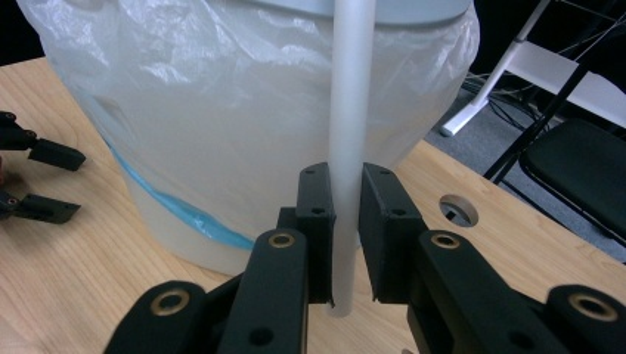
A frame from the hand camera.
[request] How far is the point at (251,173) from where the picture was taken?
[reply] 13.8 cm
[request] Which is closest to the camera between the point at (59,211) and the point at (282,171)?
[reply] the point at (282,171)
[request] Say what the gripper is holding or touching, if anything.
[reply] The gripper is holding a white rod.
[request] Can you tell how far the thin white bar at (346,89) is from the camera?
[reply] 8.8 cm
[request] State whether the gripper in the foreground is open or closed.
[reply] Mostly closed
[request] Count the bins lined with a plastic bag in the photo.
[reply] One
